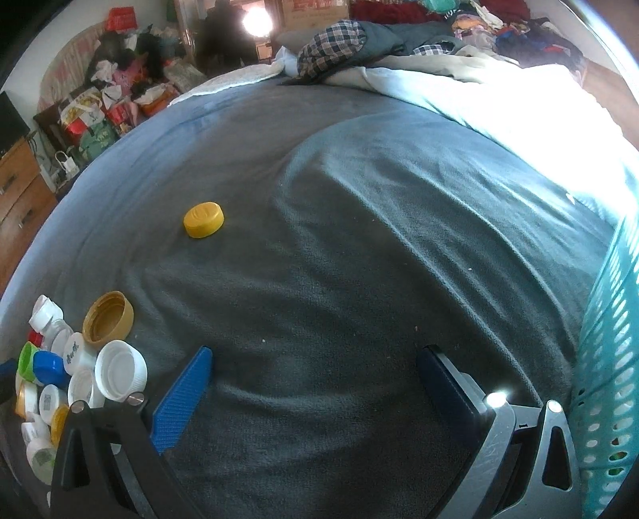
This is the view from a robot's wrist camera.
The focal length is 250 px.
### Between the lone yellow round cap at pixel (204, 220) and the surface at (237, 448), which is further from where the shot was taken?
lone yellow round cap at pixel (204, 220)

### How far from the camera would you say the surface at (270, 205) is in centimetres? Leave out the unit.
16.7

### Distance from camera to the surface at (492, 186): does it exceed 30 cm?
No

